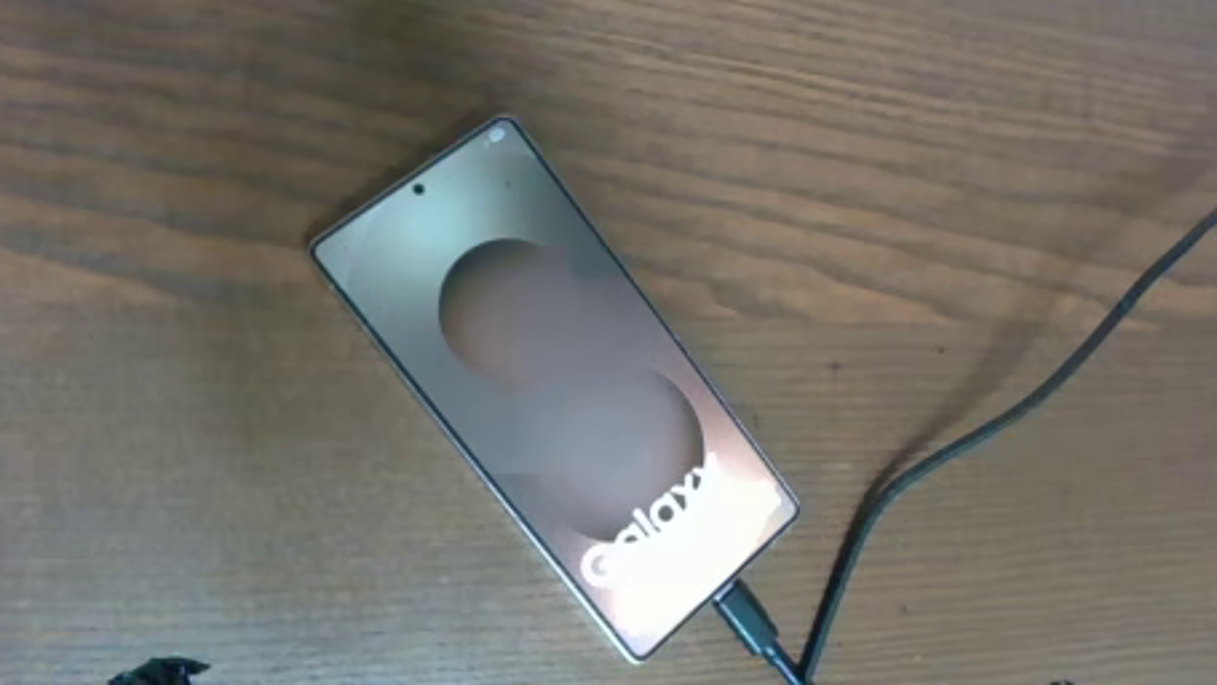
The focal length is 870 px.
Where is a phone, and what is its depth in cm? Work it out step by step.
Pixel: (474, 268)
Endpoints: (404, 176), (714, 593)
Apparent span = sqrt((714 - 404)^2 + (593 - 176)^2) = 520 px
Real span: about 16.2 cm
Depth = focal length * real span / apparent span = 870 * 16.2 / 520 = 27.1 cm
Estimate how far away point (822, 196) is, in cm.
31.7
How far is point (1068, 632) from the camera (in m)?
0.338
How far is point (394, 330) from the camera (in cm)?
25.8
